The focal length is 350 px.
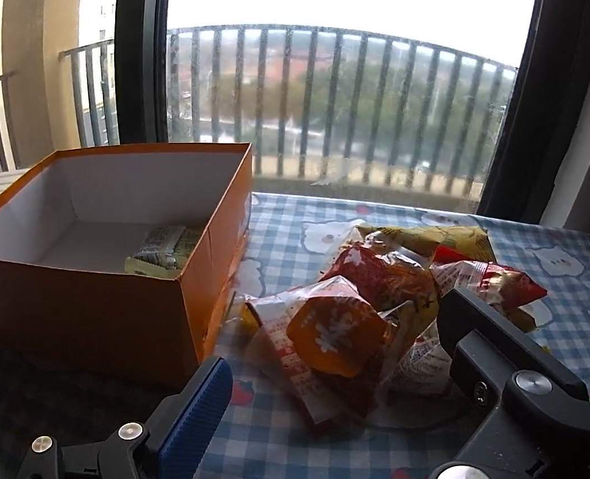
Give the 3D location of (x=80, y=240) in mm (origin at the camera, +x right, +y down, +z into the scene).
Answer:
(-298, -5, 415)

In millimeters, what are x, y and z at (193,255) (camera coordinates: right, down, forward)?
(-63, 9, 211)

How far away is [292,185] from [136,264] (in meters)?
0.478

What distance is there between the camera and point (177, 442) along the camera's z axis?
0.073m

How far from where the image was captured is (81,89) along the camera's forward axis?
1972 millimetres

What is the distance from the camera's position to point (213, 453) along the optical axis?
8.23 inches

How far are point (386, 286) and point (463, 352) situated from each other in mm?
224

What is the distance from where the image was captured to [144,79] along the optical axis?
576 mm

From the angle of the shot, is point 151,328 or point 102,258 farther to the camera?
point 102,258

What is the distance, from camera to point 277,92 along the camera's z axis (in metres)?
0.649

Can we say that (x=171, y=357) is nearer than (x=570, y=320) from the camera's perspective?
Yes

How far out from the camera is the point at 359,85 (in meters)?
0.623

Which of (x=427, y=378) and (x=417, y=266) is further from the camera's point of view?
(x=417, y=266)

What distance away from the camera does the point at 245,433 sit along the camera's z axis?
225 mm

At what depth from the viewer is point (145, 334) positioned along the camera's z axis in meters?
0.218

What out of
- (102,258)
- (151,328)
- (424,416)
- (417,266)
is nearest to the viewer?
(151,328)

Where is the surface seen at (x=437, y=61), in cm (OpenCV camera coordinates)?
(25.8, -35.2, 57.0)

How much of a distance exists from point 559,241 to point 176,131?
0.781m

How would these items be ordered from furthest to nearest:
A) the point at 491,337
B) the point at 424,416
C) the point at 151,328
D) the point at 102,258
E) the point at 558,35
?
the point at 558,35 > the point at 102,258 > the point at 424,416 > the point at 151,328 > the point at 491,337

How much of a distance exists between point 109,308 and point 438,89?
0.658 meters

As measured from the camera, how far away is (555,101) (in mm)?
498

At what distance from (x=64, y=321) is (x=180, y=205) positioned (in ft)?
0.760

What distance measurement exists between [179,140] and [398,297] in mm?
621
